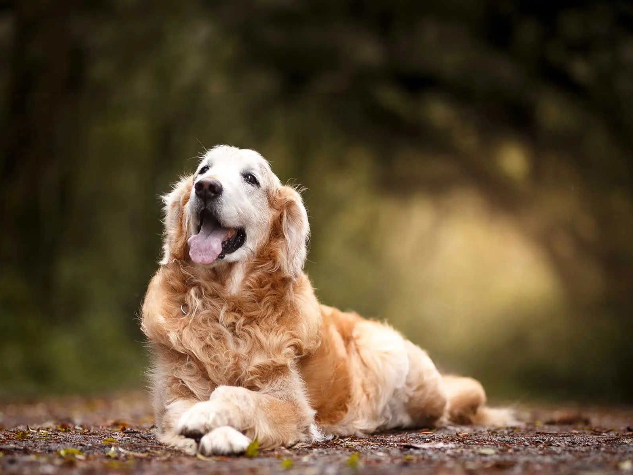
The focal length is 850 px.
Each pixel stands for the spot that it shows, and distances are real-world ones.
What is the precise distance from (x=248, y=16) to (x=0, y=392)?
26.6 ft

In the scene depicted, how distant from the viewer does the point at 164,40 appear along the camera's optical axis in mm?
16382

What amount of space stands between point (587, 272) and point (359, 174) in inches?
253

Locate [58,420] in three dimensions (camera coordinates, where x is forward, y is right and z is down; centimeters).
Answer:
(841, -258, 183)

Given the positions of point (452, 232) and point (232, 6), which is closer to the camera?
point (232, 6)

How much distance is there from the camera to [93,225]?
17935 millimetres

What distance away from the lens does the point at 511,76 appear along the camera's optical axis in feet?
51.2

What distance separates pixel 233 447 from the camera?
16.2 ft

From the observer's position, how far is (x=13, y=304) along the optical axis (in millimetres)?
15198

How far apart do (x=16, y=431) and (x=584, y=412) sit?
25.8ft

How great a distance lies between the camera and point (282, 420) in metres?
5.51

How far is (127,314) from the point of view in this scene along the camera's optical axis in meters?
18.0

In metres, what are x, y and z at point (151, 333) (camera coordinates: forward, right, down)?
(5.76, -1.12, 0.66)

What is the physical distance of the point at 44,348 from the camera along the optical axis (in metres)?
15.3

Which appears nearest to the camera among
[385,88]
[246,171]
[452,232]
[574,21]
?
[246,171]

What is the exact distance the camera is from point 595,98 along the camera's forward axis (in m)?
15.3

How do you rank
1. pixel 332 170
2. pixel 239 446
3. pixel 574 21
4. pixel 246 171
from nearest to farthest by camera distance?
pixel 239 446 → pixel 246 171 → pixel 574 21 → pixel 332 170

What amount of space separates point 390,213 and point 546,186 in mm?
7299

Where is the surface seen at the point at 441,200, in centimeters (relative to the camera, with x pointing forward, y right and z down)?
(2378, 348, -102)

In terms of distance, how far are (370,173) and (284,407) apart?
683 inches

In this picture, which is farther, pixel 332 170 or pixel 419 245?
pixel 419 245

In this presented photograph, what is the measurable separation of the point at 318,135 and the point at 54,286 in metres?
7.12

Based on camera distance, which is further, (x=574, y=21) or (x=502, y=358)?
(x=502, y=358)
